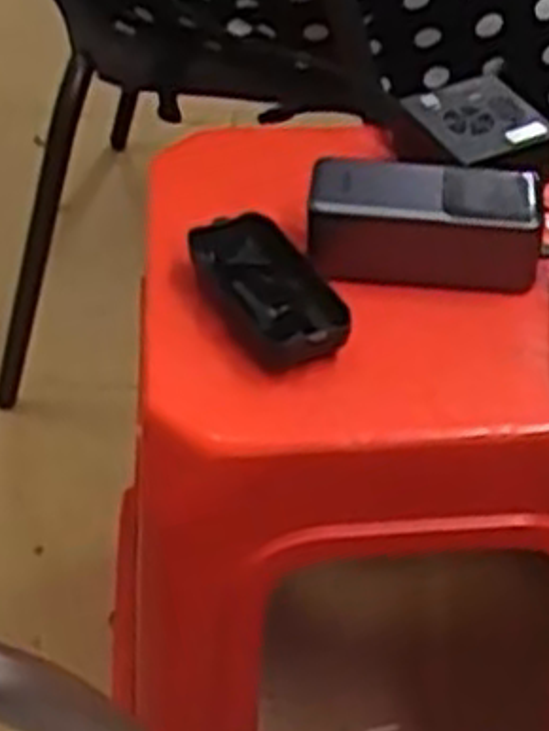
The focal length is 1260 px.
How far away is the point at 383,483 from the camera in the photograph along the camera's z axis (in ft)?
2.178

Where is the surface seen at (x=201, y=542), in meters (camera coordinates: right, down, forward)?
(-0.039, 0.096, 0.687)

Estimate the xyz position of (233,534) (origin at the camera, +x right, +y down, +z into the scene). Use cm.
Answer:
(-2.1, 9.1, 68.1)

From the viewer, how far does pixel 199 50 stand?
1183 millimetres

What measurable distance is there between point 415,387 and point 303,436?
7.2 centimetres

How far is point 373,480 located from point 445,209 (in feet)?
0.553

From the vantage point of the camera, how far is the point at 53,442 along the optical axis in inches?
54.98

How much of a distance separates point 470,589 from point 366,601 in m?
0.100

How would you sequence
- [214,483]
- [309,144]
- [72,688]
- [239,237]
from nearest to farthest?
[72,688], [214,483], [239,237], [309,144]

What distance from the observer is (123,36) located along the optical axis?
1.251 meters

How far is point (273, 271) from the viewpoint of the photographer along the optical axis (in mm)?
729

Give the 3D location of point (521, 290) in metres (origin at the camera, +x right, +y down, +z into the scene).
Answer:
(0.146, -0.044, 0.733)

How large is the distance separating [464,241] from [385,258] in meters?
0.048

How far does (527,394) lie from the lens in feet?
2.210

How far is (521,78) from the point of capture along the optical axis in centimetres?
103.6

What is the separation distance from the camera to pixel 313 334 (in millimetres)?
678

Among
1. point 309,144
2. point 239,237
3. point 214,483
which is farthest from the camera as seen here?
point 309,144

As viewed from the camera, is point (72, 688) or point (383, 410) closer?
point (72, 688)

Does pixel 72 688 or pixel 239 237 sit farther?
pixel 239 237

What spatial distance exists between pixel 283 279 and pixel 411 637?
52.5 centimetres

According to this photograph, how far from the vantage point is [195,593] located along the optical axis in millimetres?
715

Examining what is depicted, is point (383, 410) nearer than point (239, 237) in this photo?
Yes

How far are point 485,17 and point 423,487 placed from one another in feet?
1.613
